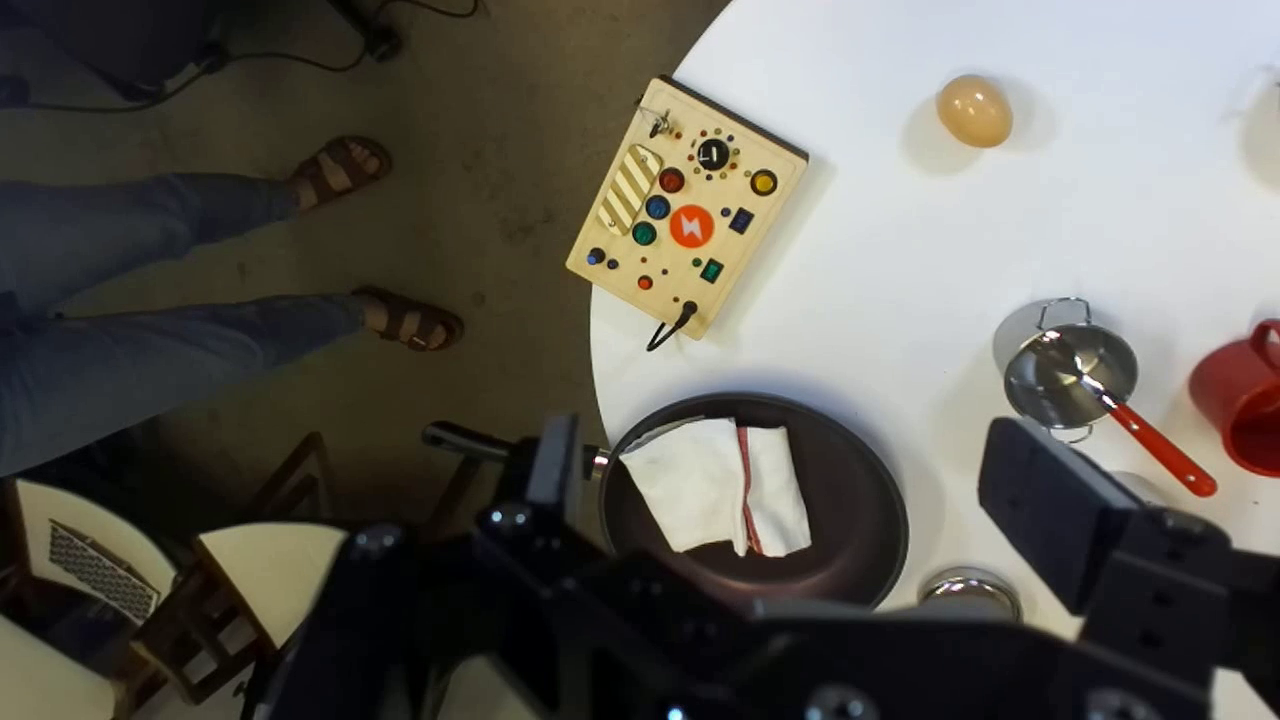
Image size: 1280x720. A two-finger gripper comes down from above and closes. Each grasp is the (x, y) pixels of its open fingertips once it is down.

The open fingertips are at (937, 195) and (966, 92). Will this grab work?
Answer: No

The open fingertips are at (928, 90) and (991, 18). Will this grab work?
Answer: No

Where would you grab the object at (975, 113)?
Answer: [[939, 141], [1007, 79]]

